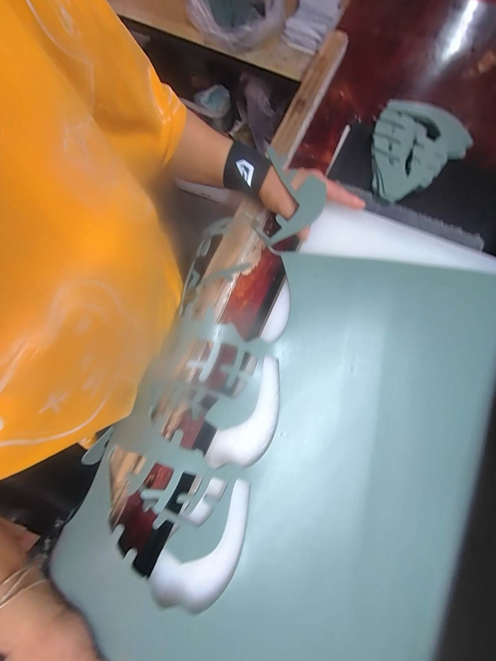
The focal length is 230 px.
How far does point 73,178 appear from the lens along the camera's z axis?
0.138 metres

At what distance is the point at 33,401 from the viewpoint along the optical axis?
0.149m

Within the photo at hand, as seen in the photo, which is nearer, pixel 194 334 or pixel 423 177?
pixel 194 334

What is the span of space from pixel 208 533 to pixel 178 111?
0.472m

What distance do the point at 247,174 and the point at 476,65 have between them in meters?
0.499

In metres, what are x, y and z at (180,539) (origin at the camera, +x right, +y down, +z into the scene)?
(-0.070, 0.215, 0.236)

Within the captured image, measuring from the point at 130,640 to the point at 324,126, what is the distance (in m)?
0.719

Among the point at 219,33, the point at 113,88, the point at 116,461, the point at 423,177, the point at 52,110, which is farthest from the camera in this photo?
the point at 219,33

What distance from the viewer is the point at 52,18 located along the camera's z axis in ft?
0.483

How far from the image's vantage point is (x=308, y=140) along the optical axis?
1.276 feet

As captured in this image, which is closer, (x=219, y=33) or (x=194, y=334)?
(x=194, y=334)

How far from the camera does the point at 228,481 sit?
23.8 centimetres

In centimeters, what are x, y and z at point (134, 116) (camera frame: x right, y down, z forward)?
(-10.9, -20.4, 22.0)

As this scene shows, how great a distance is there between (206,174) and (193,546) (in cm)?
44.3

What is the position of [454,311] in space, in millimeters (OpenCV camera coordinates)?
(295, -27, 329)

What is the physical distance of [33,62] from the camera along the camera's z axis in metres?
0.121

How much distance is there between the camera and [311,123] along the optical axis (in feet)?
1.288

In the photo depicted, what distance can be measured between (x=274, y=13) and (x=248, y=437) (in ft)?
3.832

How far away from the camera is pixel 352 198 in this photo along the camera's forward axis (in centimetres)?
30.1

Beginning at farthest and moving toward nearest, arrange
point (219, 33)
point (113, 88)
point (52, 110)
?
point (219, 33) > point (113, 88) > point (52, 110)

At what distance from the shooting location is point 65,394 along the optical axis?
166 mm

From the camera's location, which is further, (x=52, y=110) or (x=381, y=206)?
(x=381, y=206)

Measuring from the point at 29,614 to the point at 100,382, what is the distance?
0.234 meters
